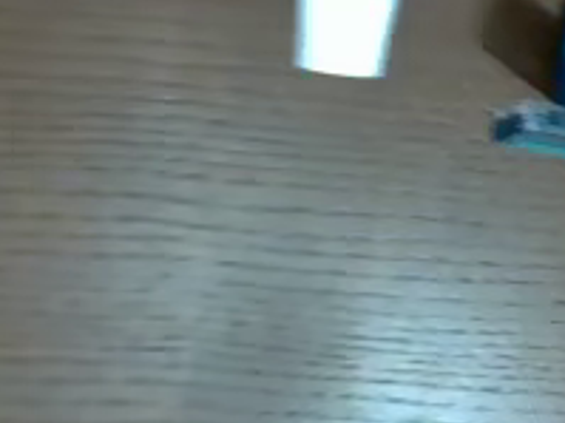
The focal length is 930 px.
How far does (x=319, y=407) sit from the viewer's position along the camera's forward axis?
22.2cm

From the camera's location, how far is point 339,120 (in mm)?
197

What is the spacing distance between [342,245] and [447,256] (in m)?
0.02

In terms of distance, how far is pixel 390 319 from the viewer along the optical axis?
21.3 cm

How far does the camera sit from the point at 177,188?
0.20 m

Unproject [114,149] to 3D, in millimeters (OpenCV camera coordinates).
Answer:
(-35, -13, 202)

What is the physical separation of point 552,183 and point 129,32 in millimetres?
96

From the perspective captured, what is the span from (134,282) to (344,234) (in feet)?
0.16

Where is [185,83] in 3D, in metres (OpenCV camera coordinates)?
(-0.020, -0.027, 0.196)

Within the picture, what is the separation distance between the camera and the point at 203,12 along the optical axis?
191 mm

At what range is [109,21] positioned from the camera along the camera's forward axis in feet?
0.63

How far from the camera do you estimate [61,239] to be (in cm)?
21.0

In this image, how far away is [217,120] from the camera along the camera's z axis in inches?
7.82

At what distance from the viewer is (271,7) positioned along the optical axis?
19.0 cm

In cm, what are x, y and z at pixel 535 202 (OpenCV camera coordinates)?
(5.6, -0.2, 20.1)

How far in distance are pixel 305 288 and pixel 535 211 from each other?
0.179 ft
